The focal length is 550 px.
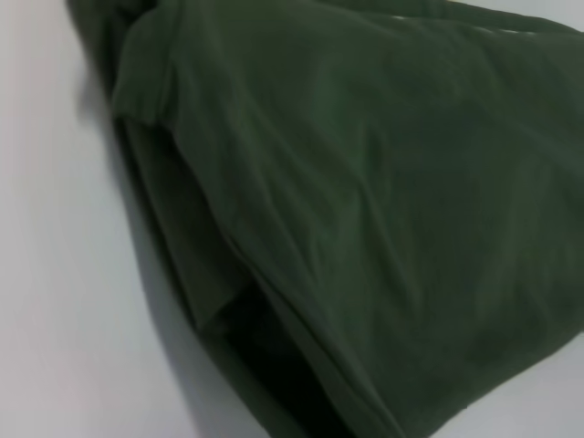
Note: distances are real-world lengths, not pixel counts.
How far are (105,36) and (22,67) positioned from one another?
36 millimetres

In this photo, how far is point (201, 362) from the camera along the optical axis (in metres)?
0.211

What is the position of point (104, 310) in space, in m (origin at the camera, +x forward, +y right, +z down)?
(0.194, -0.063, 0.031)

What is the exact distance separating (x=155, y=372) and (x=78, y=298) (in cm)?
3.8

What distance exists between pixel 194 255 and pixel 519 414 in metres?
0.224

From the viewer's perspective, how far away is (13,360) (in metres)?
0.174

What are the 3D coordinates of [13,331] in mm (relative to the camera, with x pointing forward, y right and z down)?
(176, -85, 34)

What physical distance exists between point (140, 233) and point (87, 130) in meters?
0.042

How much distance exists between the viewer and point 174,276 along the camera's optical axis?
21.4 cm

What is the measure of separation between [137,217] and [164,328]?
0.141ft

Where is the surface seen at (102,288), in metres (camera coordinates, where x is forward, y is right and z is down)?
(0.196, -0.064, 0.023)

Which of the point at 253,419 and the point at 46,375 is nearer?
the point at 46,375

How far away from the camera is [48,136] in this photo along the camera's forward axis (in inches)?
7.81

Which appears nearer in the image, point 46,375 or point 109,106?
point 46,375

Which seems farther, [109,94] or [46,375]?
[109,94]

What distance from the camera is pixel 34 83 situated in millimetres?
200

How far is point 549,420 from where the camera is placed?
1.101 ft

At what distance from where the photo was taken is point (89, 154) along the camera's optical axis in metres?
0.205

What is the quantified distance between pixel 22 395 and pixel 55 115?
0.096 m

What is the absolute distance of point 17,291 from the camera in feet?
0.590

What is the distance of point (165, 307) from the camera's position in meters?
0.208
